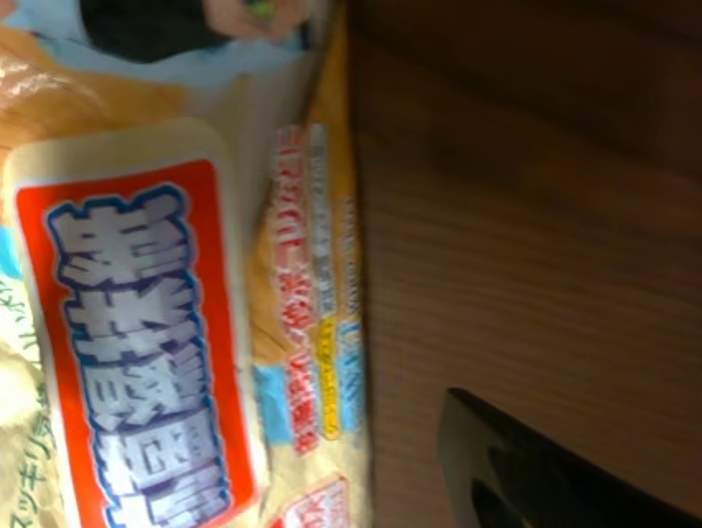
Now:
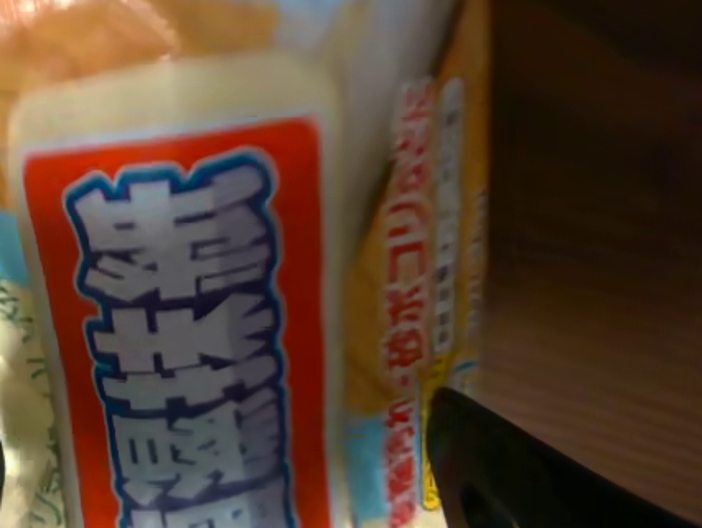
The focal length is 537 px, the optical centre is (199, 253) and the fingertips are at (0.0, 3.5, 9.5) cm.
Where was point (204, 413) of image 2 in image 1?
[148, 362]
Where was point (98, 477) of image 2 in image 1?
[74, 415]
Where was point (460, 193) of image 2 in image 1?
[330, 203]
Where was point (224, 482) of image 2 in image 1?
[166, 412]
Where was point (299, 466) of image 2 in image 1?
[219, 399]
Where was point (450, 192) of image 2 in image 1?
[322, 202]
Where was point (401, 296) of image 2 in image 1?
[291, 277]
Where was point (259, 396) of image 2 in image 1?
[187, 350]
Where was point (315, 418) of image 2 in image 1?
[228, 364]
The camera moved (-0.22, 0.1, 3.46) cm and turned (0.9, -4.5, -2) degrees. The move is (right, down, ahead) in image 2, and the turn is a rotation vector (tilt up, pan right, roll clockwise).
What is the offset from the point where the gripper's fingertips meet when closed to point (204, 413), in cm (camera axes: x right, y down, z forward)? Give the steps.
Same point in image 1: (148, 362)
Lens distortion: small
Corrected for the turn = (148, 362) rotated by (-0.9, 4.5, 2) degrees = (186, 369)
Disparity in y = 369 - 413 = -44 px
Pixels from centre = 369 - 253 = 116 px
Depth = (focal length · move down - pixels from centre · move ahead) / disparity = (537 · 0.1 - 116 · 3.46) / (-44) = (53.7 - 401.36) / (-44) = -347.66 / (-44) = 7.9 cm
Right of the camera = (x - centre x) · depth / focal length = (204 - 199) · 7.9 / 537 = 0.1 cm
Down from the camera = (y - centre y) · depth / focal length = (413 - 253) · 7.9 / 537 = 2.4 cm
Offset = (right, down, depth) - fingertips = (0.1, 2.4, 7.9) - (0.0, 3.5, 9.5) = (0.1, -1.1, -1.6) cm
Between the fingers? maybe
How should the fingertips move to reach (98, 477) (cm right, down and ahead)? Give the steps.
Same point in image 1: (74, 415)
Lens distortion: small
Corrected for the turn = (74, 415) rotated by (-0.9, 4.5, 2) degrees = (112, 418)
Disparity in y = 418 - 477 = -59 px
Pixels from centre = 418 - 253 = 165 px
Depth = (focal length · move down - pixels from centre · move ahead) / disparity = (537 · 0.1 - 165 · 3.46) / (-59) = (53.7 - 570.9) / (-59) = -517.2 / (-59) = 8.8 cm
Right of the camera = (x - centre x) · depth / focal length = (98 - 199) · 8.8 / 537 = -1.7 cm
Down from the camera = (y - centre y) · depth / focal length = (477 - 253) · 8.8 / 537 = 3.7 cm
Offset = (right, down, depth) - fingertips = (-1.7, 3.7, 8.8) - (0.0, 3.5, 9.5) = (-1.7, 0.2, -0.7) cm
Between the fingers? yes
